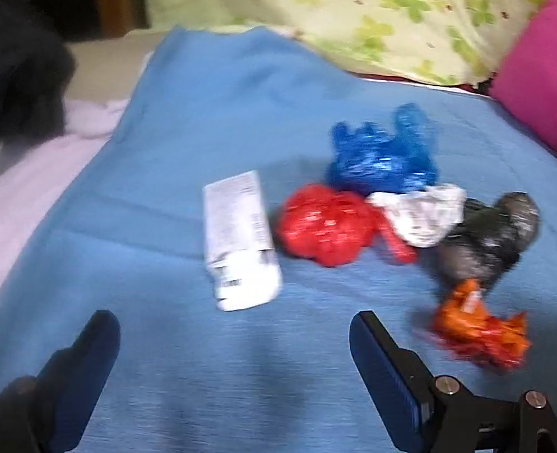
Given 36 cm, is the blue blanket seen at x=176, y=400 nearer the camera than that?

Yes.

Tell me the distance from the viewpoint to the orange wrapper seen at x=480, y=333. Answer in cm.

Its depth is about 19.4 cm.

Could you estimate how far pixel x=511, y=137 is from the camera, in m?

0.471 m.

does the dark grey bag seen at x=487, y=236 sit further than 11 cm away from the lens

Yes.

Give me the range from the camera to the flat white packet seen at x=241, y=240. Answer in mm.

Depth: 233 mm.

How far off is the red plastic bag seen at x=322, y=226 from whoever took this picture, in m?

About 0.241 m.

